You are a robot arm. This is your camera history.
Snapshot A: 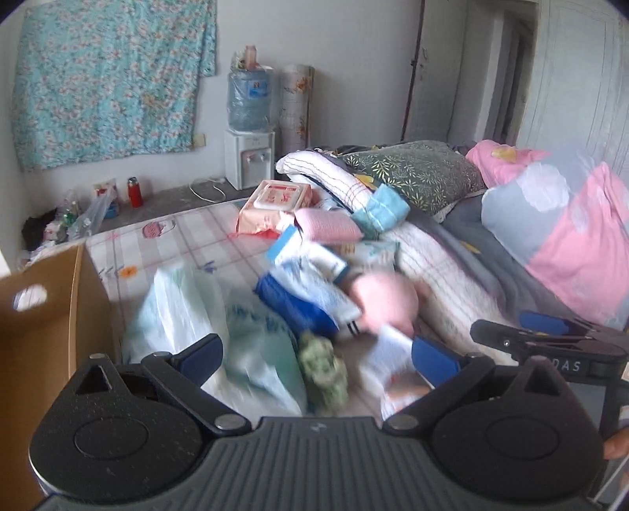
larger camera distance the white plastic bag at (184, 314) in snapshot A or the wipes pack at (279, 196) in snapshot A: the wipes pack
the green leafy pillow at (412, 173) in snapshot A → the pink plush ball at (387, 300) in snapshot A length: 15.2 inches
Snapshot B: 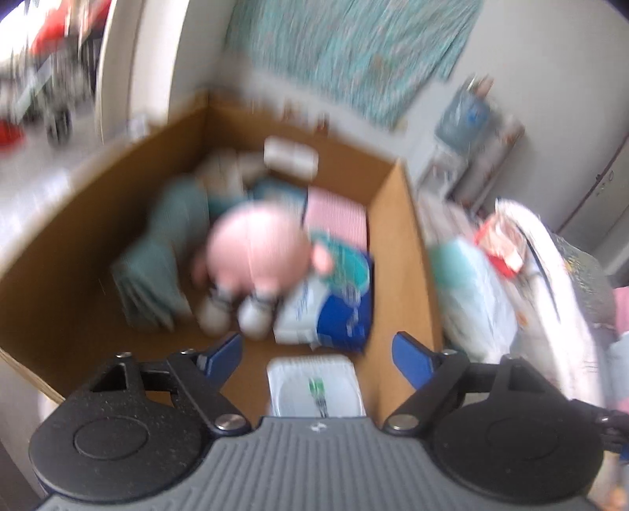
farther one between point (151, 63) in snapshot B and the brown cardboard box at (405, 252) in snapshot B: point (151, 63) in snapshot B
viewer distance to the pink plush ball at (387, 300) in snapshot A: 13.5 inches
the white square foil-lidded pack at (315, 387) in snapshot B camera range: 7.5 inches
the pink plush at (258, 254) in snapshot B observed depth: 10.0 inches
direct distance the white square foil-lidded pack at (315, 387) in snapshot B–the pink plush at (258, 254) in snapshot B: 4.9 inches
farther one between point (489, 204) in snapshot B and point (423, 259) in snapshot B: point (489, 204) in snapshot B
